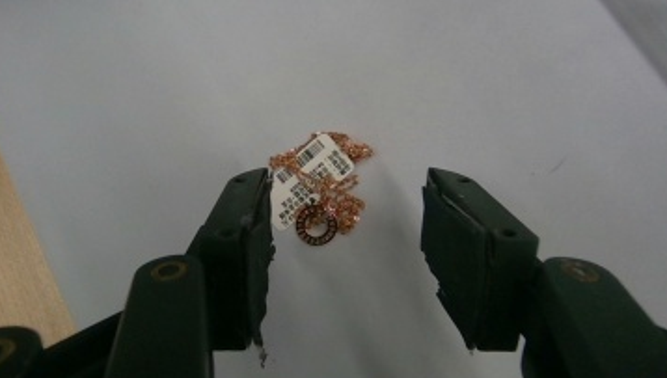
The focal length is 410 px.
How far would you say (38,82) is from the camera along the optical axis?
127 mm

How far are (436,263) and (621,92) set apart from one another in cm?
9.2

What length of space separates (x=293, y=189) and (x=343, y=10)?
0.06 meters

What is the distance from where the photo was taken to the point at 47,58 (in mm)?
128

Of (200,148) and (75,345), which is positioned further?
(200,148)

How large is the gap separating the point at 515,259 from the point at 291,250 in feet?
0.23

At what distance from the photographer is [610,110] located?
0.13 m

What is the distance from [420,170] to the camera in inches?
5.04

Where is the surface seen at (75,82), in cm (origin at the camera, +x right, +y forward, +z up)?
(-8.5, 12.8, 3.5)

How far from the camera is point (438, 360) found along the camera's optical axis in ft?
0.40

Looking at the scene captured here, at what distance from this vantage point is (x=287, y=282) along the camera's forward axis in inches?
4.86

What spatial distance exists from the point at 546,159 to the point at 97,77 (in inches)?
5.78

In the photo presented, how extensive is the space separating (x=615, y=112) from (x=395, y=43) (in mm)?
73

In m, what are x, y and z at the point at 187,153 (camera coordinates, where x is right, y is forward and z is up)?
(-0.047, 0.126, 0.011)

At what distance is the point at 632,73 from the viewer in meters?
0.13

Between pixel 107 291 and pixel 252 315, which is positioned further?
pixel 107 291

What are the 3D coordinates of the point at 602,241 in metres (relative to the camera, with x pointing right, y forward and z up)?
(0.082, 0.127, -0.016)

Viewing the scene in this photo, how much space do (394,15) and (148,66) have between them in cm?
8.3

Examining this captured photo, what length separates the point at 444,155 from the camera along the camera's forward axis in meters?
0.13

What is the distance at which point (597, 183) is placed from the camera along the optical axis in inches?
5.07
